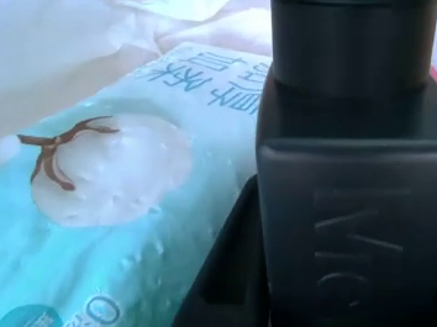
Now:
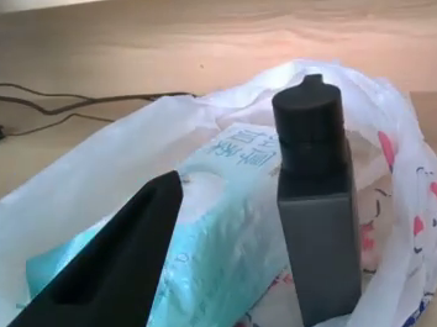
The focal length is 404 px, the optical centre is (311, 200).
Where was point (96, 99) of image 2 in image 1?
hidden
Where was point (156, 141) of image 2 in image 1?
[33, 47]
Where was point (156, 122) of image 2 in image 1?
[40, 17]
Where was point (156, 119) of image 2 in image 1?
[41, 12]
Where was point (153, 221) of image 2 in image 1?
on the gripper
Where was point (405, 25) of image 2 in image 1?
out of view
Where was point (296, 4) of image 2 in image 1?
out of view
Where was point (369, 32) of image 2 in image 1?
out of view
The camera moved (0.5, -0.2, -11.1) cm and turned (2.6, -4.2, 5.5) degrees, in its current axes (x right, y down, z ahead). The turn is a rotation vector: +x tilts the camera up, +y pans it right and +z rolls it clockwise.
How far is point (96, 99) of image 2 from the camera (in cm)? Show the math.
Same point in image 1: hidden, so can't triangulate
Depth ≈ 61.6 cm
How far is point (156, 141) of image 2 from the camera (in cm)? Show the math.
Same point in image 1: (33, 47)
Lens distortion: small
Corrected for the turn = (33, 47) rotated by (-2.6, 4.2, -5.5) degrees = (67, 98)
Parallax in x = 67 − 156 = -89 px
Pixels from centre = 67 − 311 = -244 px
Depth = (focal length × move right − pixels from centre × move ahead) ÷ parallax = (404 × 0.5 − (-244) × (-11.1)) ÷ (-89) = (202 − 2708.4) ÷ (-89) = -2506.4 ÷ (-89) = 28.2 cm
